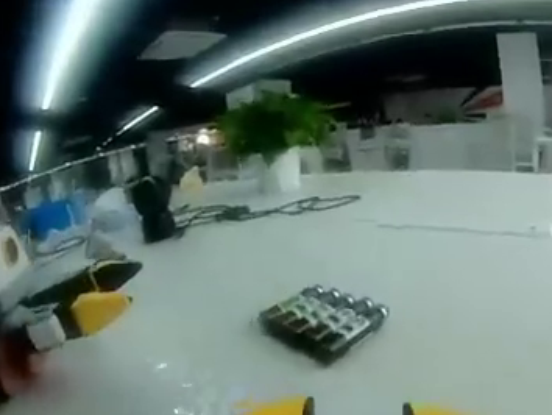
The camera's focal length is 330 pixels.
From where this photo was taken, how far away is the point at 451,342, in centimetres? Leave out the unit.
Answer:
19.5
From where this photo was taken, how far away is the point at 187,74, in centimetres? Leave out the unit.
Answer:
513.5
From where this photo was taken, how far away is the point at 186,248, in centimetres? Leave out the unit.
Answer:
59.3
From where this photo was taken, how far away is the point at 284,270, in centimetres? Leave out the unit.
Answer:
39.8
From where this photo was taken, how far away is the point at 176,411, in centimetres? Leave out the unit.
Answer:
19.1
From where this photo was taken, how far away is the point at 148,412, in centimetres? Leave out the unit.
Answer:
19.3
